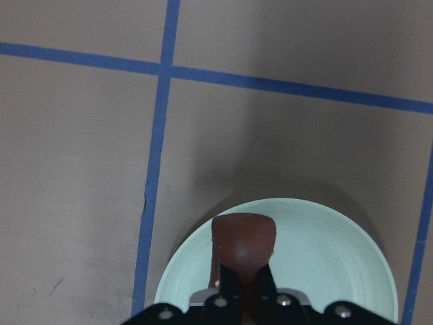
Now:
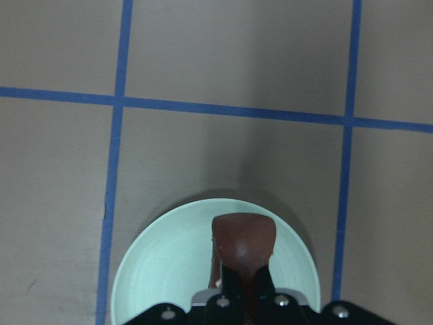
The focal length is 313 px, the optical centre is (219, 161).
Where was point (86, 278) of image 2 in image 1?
[121, 280]
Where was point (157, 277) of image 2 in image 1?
[203, 283]
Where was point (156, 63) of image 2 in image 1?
[213, 24]
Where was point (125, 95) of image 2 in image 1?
[173, 63]
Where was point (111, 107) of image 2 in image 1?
[157, 77]
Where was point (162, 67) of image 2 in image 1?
[220, 29]
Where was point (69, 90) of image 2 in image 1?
[105, 54]
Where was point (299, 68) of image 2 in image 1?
[389, 38]
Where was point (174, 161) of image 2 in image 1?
[230, 148]
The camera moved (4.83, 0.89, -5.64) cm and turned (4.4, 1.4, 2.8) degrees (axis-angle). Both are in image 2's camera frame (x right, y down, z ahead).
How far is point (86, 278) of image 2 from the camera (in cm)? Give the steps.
Match in image 1: (121, 280)
Lens distortion: small
With the camera's turn undone = (121, 280) rotated by (-4.4, -1.4, -2.8) degrees = (116, 315)
Parallax in y = 315 - 278 = 37 px
Pixels from centre = 315 - 161 = 154 px
Depth = (focal length * move down - pixels from centre * move ahead) / parallax = (313 * 0.89 - 154 * (-5.64)) / 37 = (278.57 - (-868.56)) / 37 = 1147.13 / 37 = 31.0 cm
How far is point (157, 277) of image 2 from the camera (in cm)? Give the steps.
Match in image 1: (203, 283)
Lens distortion: small
With the camera's turn undone = (203, 283) rotated by (-4.4, -1.4, -2.8) degrees = (201, 313)
Parallax in x = 201 - 157 = 44 px
Pixels from centre = 201 - 219 = -18 px
Depth = (focal length * move right - pixels from centre * move ahead) / parallax = (313 * 4.83 - (-18) * (-5.64)) / 44 = (1511.79 - 101.52) / 44 = 1410.27 / 44 = 32.1 cm
